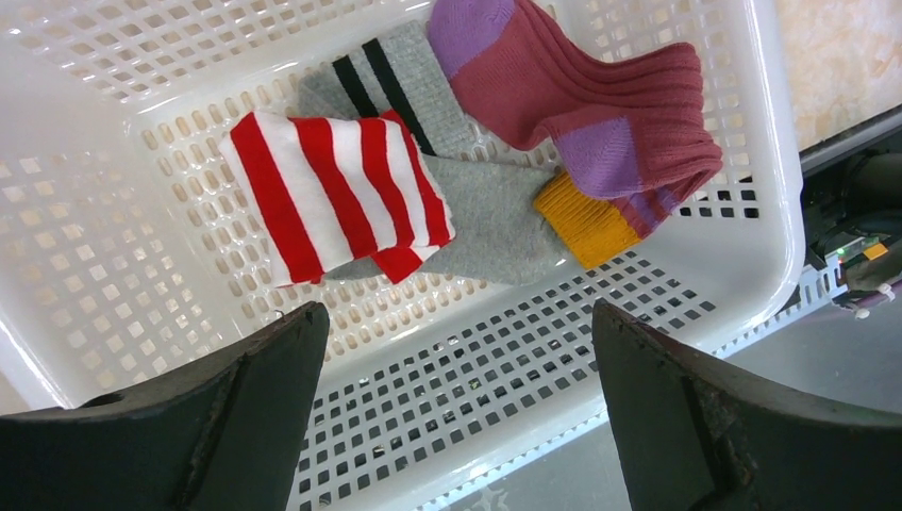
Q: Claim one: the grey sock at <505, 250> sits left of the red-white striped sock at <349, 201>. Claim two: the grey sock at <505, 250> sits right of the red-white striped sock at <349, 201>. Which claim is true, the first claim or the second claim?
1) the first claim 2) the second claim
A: 2
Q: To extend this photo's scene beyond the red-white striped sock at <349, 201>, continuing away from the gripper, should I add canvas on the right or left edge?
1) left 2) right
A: 1
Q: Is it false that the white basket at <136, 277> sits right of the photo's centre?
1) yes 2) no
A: 1
